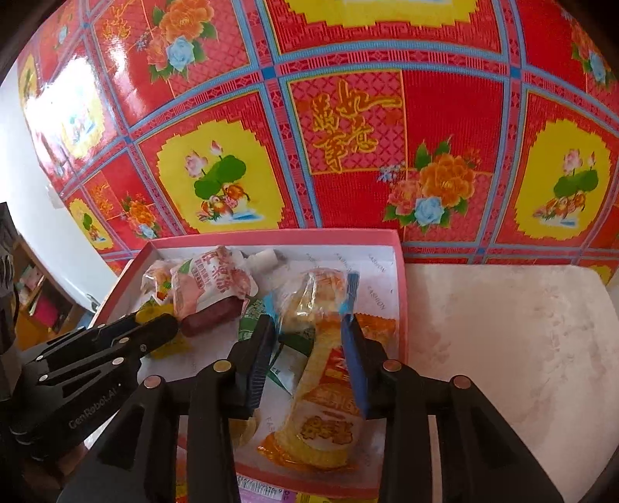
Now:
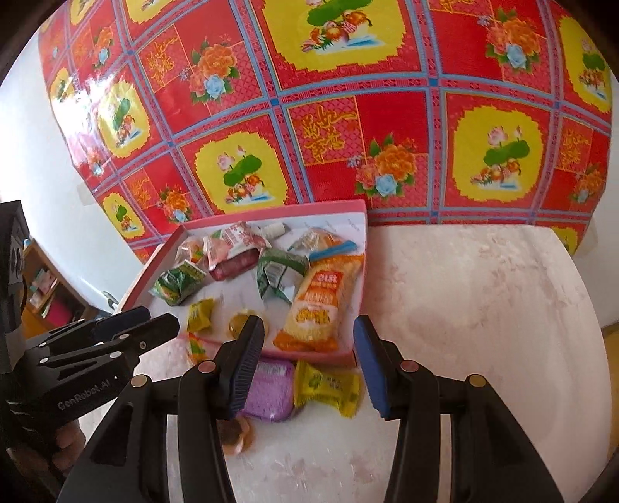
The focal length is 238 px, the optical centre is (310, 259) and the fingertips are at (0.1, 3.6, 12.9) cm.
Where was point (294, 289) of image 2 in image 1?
[295, 376]
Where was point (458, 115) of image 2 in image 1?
[538, 126]
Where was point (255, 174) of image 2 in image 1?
[236, 184]
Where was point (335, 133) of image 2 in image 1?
[364, 127]
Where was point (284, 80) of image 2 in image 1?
[286, 38]
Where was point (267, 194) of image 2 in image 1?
[254, 212]
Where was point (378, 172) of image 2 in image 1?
[421, 193]
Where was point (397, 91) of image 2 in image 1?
[466, 74]
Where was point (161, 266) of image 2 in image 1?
[128, 292]
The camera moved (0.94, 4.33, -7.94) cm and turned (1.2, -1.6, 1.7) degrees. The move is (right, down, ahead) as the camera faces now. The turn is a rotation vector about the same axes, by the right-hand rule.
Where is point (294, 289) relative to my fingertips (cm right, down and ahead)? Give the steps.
In image 1: (295, 376)
Lens distortion: too large to triangulate
Depth by eye ≈ 19.9 cm
Right of the camera = (x - centre x) * depth / focal length = (294 - 310) * 19.9 / 238 = -1.3 cm
Down from the camera = (y - centre y) * depth / focal length = (289 - 259) * 19.9 / 238 = 2.5 cm
Offset = (right, down, depth) - fingertips = (-1.3, 2.5, 19.9) - (0.1, 3.6, 12.9) = (-1.4, -1.1, 7.0) cm
Between the fingers? no
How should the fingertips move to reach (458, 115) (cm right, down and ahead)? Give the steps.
In image 1: (538, 126)
Lens distortion: too large to triangulate
Depth by eye ≈ 15.5 cm
Right of the camera ≈ 13.4 cm
Down from the camera ≈ -13.0 cm
Offset = (right, down, depth) - fingertips = (13.4, -13.0, 15.5) - (0.1, 3.6, 12.9) = (13.3, -16.6, 2.6) cm
Between the fingers? no
